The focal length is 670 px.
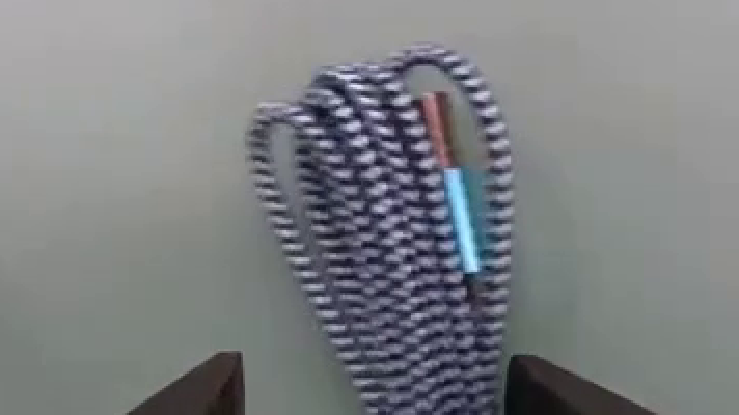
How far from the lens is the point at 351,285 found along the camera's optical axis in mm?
113

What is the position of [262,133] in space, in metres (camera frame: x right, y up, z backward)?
(-0.019, 0.013, -0.121)

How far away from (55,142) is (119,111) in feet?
0.051

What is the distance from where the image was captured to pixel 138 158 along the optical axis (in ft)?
0.438

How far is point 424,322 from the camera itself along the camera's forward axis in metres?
0.110

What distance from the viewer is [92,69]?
135 millimetres

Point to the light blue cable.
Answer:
(405, 279)

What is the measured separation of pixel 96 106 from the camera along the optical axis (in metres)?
0.134

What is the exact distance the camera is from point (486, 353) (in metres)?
0.112

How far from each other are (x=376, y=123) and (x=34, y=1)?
0.264 feet

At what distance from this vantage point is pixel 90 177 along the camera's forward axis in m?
0.134

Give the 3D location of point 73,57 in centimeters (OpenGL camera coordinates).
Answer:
(-6.0, 3.1, -13.5)

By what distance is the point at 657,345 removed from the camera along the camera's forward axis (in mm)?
124

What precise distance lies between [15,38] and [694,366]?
0.147 m

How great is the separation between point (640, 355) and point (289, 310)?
0.065 m
